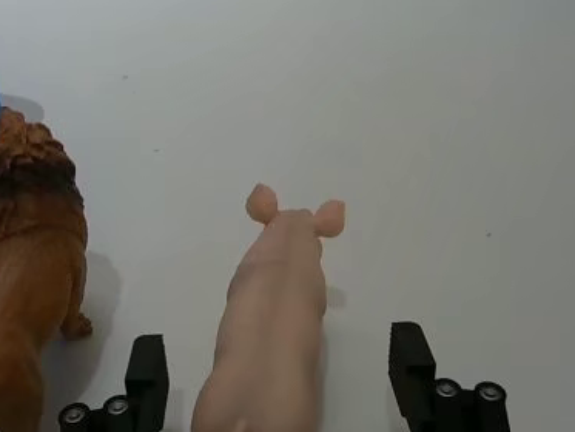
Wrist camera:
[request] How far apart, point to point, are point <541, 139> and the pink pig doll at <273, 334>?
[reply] Around 7.8 in
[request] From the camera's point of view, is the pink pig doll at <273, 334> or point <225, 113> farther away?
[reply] Point <225, 113>
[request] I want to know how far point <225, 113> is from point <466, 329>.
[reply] Around 5.9 in
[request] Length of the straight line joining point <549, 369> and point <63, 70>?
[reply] Around 10.2 in
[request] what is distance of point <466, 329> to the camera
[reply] Around 8.8 in
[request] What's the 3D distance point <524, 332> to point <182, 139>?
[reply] Around 6.5 in
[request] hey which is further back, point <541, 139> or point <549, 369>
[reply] Point <541, 139>
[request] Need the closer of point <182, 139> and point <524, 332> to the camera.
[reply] Point <524, 332>
